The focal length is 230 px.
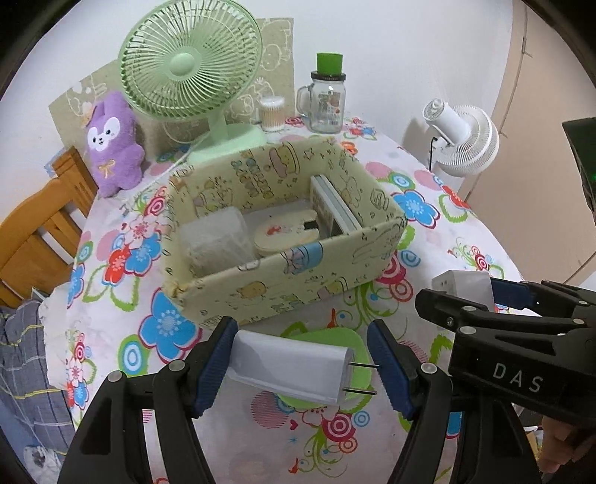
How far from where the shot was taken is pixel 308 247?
0.15 m

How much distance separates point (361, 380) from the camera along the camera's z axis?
0.595 feet

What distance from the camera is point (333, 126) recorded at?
1.406 feet

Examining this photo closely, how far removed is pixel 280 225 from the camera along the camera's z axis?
0.26 m

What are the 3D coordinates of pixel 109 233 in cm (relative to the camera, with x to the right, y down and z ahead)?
(-34.0, -4.9, 29.9)

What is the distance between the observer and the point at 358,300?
0.23m

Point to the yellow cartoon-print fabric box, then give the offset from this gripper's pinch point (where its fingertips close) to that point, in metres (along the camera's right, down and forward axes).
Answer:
(298, 283), offset (-0.001, -0.017, 0.046)

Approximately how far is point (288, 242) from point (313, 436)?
19.1 centimetres

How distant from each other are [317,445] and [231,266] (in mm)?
184

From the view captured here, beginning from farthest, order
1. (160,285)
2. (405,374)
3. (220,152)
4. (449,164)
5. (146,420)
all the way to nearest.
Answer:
(449,164) → (220,152) → (160,285) → (146,420) → (405,374)

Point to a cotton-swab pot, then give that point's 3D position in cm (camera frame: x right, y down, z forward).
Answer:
(271, 114), at (-6.3, -31.8, 42.1)

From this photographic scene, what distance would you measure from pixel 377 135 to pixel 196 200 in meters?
0.43

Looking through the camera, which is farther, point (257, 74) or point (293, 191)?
point (257, 74)

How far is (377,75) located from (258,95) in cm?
35.9

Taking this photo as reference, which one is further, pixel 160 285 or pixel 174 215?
pixel 160 285

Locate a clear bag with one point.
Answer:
(216,242)

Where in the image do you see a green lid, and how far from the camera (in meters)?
(348, 340), 0.205 meters

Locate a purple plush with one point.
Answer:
[111, 145]

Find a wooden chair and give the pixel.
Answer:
(33, 232)

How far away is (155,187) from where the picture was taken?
1.183 feet

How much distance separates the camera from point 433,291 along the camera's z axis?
12.1cm

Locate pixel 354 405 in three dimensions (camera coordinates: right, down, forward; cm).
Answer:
(5.0, 13.3, 17.6)

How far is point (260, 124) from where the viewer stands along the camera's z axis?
48.5 cm
